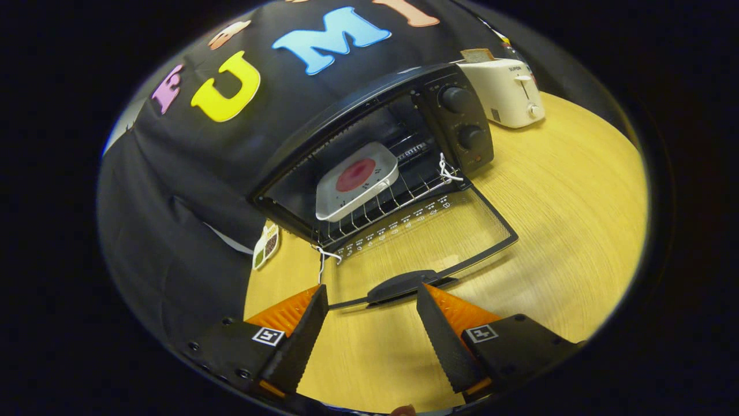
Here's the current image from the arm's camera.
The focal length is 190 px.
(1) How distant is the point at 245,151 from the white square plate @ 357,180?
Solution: About 62.2cm, straight-line.
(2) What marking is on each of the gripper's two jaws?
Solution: Each jaw has a square black-and-white marker on it.
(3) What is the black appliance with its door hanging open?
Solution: A toaster oven
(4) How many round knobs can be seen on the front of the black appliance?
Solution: There are two round knobs.
